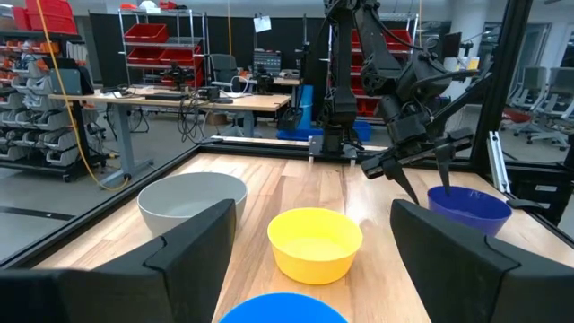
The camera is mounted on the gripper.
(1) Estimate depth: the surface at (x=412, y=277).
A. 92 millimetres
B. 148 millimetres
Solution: A
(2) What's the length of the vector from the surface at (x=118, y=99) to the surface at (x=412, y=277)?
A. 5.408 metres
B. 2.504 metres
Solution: B
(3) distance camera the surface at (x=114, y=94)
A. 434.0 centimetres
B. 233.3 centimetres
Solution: B
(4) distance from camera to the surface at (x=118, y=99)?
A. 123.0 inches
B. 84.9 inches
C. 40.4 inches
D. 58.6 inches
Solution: B
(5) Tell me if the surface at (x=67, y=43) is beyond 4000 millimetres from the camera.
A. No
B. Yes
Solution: A
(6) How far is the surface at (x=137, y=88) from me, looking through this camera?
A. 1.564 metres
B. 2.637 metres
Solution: B
